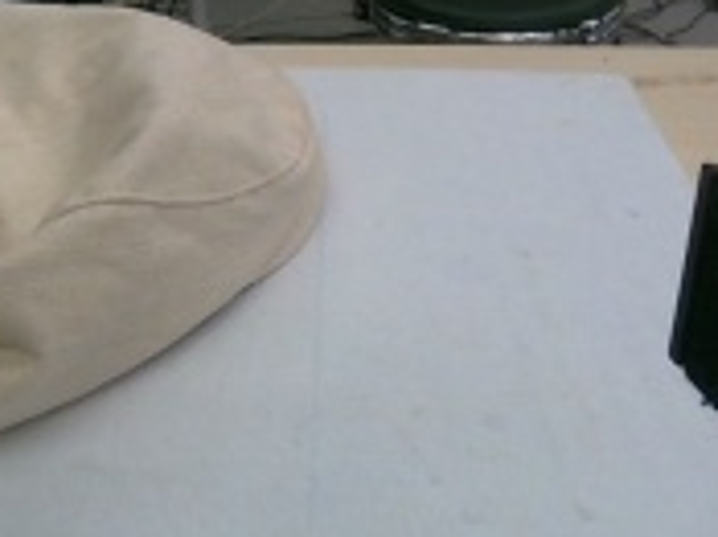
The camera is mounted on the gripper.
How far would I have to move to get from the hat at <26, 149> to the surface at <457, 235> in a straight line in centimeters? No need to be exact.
About 14 cm.
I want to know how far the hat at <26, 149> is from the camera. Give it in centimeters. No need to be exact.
About 27 cm.
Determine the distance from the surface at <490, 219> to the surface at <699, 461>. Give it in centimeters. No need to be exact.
About 10 cm.
